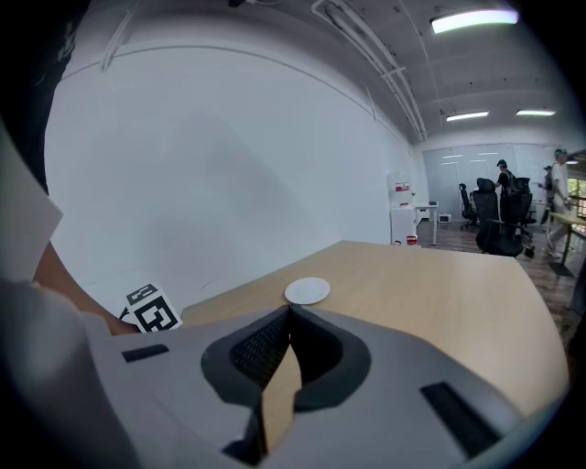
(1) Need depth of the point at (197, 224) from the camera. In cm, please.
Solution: 45.3 centimeters
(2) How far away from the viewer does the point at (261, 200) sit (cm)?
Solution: 59.4 centimeters
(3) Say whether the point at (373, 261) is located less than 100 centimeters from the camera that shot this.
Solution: Yes
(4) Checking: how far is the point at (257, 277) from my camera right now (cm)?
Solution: 60.1 centimeters
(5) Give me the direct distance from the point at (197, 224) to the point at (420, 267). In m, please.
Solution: 0.848 meters
